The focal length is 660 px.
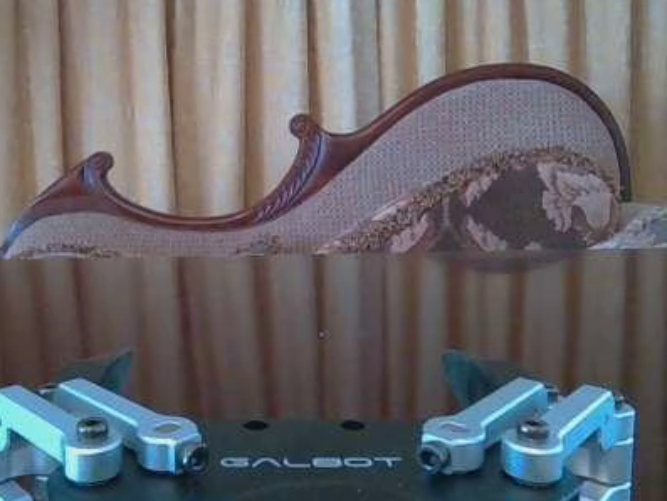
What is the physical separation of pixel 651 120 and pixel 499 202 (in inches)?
43.32

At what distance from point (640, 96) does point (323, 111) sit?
1.037 m

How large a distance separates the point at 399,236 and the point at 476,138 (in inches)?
14.24

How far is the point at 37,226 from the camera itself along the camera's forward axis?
5.646 ft

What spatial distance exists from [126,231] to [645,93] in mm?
1721

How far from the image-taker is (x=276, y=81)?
7.269 ft

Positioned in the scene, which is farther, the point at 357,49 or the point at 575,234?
the point at 357,49

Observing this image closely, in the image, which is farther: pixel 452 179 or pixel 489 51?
pixel 489 51

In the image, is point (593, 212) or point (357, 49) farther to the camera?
point (357, 49)

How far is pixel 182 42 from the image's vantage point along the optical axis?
2208mm

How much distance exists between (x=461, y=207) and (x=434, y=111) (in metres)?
0.343

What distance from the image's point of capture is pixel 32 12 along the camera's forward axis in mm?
2172

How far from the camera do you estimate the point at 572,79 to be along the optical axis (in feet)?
5.565

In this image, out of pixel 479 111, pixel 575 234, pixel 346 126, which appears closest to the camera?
pixel 575 234

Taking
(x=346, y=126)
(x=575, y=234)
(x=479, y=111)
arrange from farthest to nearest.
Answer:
(x=346, y=126) → (x=479, y=111) → (x=575, y=234)

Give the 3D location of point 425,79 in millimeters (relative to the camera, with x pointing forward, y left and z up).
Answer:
(2206, -304, 568)

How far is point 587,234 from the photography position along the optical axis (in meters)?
1.440

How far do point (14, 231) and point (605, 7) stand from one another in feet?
6.435

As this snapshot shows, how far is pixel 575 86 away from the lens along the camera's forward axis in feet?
5.555

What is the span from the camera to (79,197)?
1730 mm

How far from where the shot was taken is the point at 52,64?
2.203 meters

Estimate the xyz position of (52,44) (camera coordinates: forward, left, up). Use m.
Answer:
(2.192, 0.990, 0.728)

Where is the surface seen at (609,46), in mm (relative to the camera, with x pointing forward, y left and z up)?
(2214, -892, 668)
